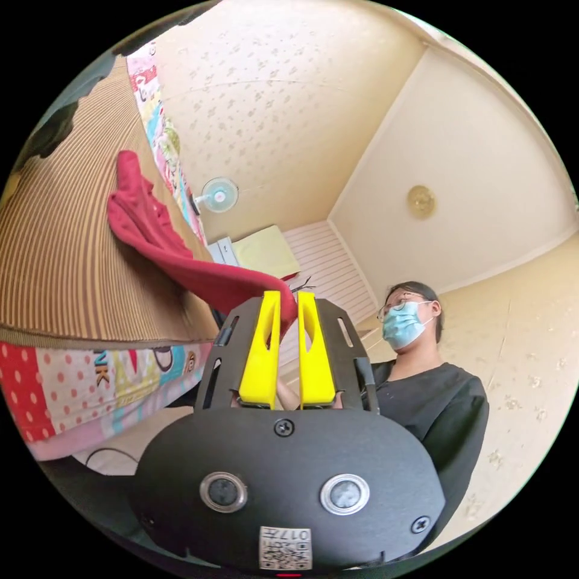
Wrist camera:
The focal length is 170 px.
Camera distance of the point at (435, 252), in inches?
82.1
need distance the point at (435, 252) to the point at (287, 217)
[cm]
287.3
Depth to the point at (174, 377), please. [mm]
362
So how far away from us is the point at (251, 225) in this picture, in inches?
121.1
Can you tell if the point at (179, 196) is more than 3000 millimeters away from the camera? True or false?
false
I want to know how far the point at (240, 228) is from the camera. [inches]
118.3
